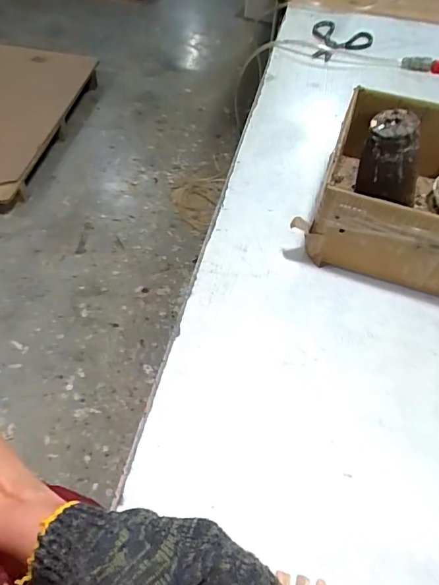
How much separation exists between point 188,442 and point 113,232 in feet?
4.765

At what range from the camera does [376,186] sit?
1.836 feet

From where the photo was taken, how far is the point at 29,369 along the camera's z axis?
1.408 m

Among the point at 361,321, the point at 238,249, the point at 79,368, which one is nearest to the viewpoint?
the point at 361,321

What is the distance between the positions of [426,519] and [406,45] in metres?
1.075

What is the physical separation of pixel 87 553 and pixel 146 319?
1.324 metres

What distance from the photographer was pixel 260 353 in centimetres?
52.6

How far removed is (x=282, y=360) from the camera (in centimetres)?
52.3

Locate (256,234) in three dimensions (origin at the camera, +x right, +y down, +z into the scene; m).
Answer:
(0.055, -0.087, 0.646)

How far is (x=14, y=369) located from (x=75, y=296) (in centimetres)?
32.1

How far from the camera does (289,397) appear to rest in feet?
1.631

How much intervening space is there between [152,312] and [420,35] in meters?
1.148

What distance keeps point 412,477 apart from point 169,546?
0.319m

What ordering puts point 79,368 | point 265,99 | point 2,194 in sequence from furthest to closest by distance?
1. point 2,194
2. point 79,368
3. point 265,99

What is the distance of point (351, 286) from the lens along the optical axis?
23.43 inches

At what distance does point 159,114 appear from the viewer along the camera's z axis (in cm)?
244.3

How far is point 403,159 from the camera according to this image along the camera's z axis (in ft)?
1.737

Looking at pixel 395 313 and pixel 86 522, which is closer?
pixel 86 522

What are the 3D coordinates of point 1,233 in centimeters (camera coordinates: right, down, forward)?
(-87.7, -23.7, 174.2)

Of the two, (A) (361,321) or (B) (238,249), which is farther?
(B) (238,249)

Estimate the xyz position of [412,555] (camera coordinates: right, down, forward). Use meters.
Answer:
(0.185, 0.251, 0.413)

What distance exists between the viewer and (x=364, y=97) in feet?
2.219

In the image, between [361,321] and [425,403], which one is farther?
[361,321]
